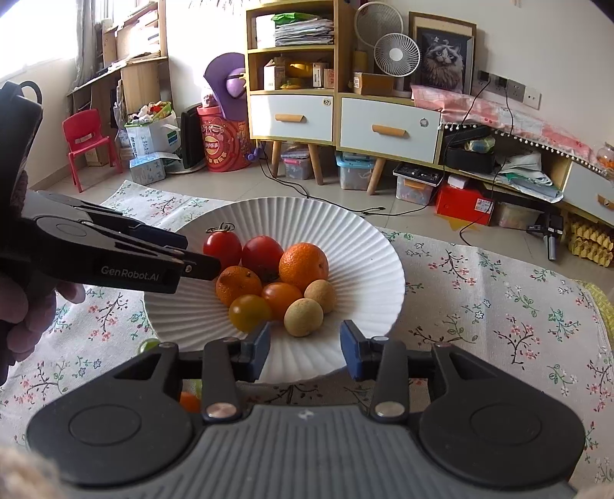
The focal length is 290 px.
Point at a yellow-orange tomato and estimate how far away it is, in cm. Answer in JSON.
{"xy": [250, 313], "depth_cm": 19.2}
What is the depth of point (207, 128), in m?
1.216
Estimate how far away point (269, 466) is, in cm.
3.8
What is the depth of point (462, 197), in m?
0.934
